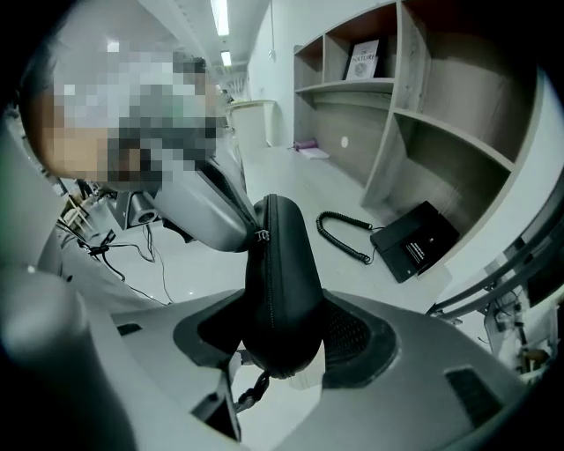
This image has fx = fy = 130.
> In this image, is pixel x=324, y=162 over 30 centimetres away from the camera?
Yes.
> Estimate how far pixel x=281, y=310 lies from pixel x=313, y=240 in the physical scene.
23.2 centimetres.
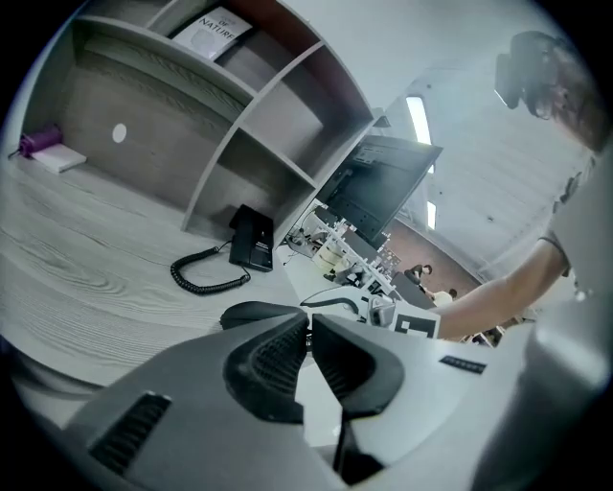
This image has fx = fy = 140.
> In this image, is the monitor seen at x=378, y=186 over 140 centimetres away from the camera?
No.
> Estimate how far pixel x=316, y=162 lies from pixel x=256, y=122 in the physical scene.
22.3 centimetres.
